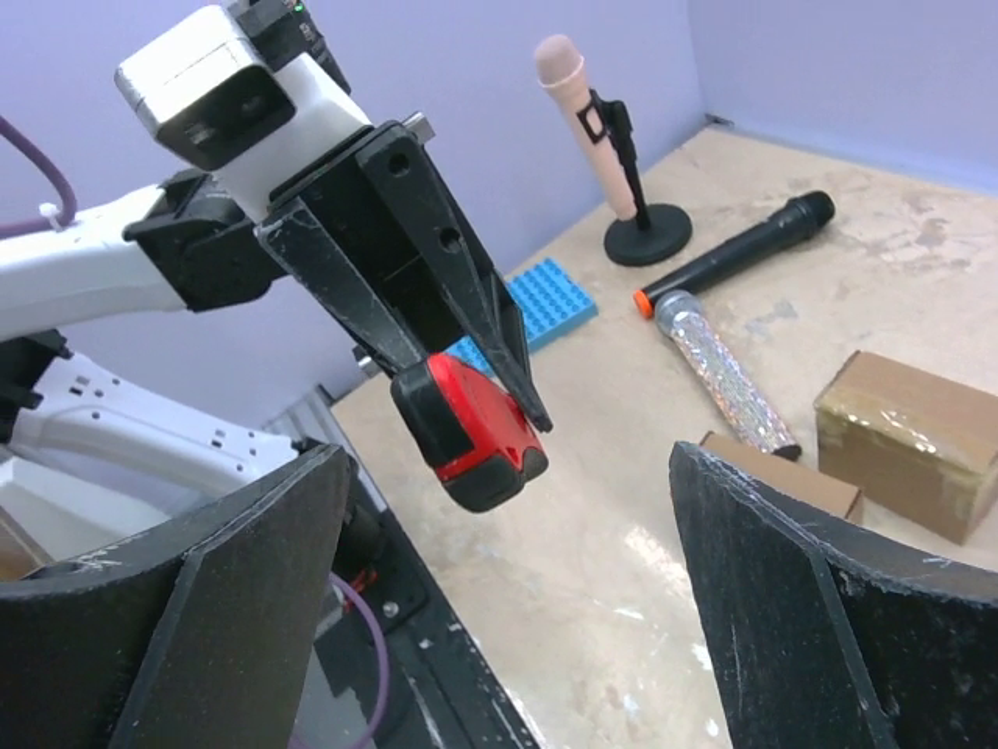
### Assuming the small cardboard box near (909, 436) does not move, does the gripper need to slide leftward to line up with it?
no

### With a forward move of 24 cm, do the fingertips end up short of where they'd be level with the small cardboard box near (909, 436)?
no

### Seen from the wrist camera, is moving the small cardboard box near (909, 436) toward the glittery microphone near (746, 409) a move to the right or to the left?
left

